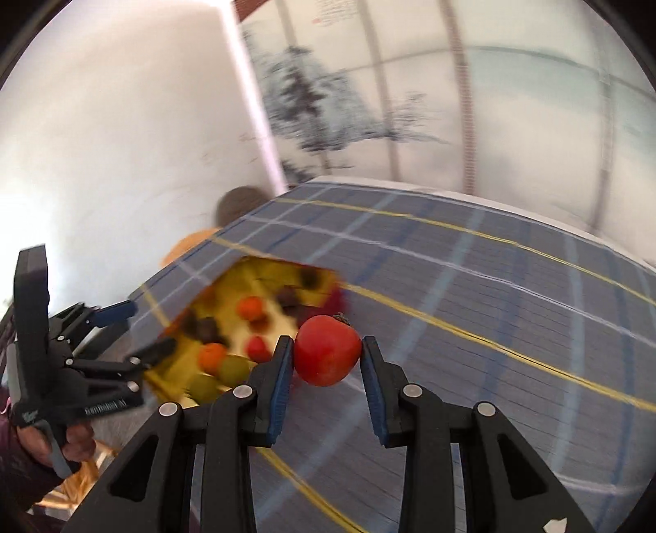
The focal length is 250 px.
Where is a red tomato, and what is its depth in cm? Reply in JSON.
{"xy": [326, 349], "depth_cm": 10.4}
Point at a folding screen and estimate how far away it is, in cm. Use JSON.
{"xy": [369, 102], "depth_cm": 101.7}
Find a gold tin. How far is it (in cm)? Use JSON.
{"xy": [262, 283], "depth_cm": 39.7}
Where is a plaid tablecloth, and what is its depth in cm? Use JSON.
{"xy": [492, 328], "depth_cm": 24.2}
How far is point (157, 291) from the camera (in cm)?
46.5
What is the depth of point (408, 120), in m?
0.903
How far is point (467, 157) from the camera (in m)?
0.721
